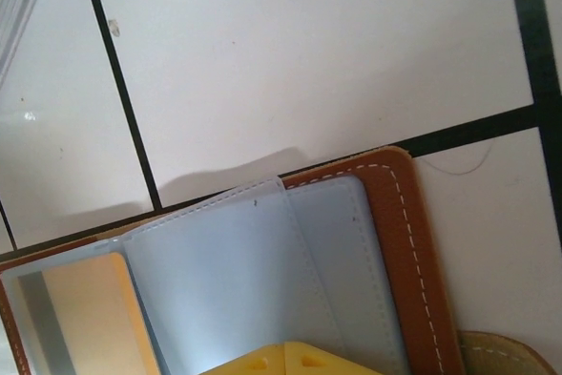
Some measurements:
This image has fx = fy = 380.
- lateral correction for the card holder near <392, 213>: 0.021 metres right
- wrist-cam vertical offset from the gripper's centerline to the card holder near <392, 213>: 0.040 metres up
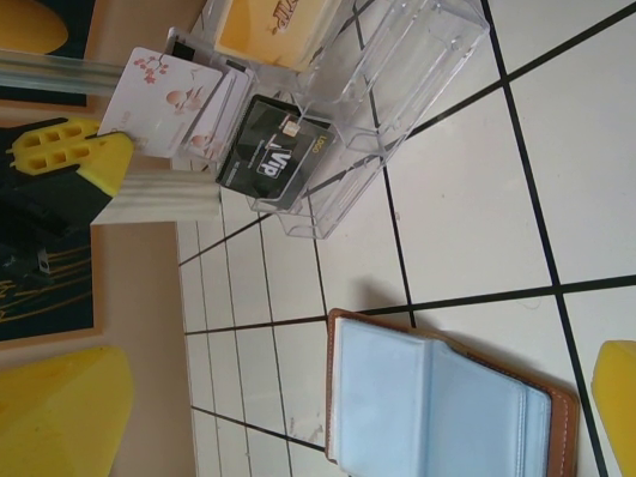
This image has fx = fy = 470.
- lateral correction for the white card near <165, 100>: 0.121 metres left
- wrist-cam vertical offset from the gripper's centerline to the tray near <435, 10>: 0.048 metres up
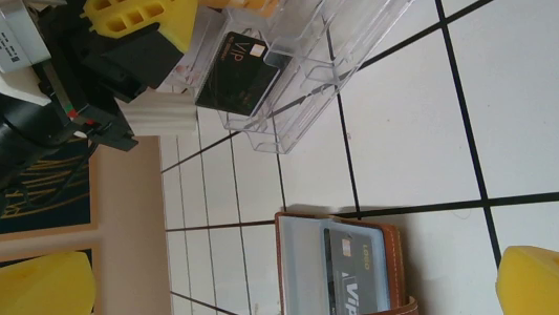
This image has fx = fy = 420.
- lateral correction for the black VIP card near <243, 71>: 0.035 metres left
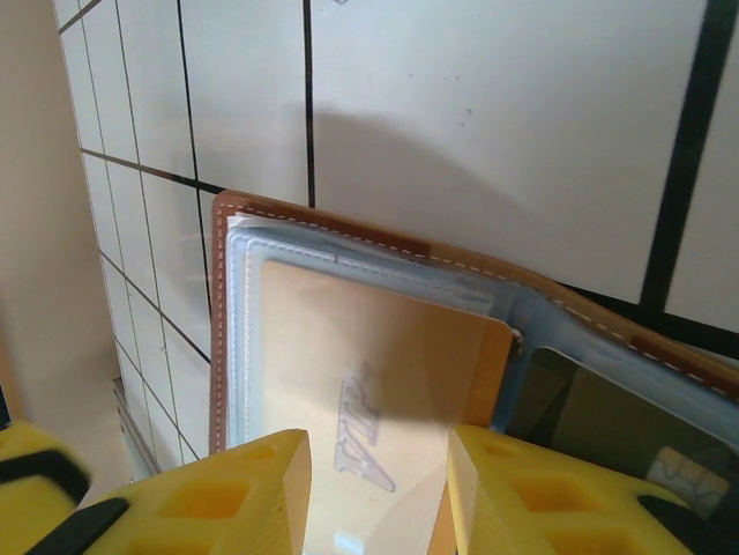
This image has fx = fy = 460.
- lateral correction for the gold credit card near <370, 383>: 0.002 metres left
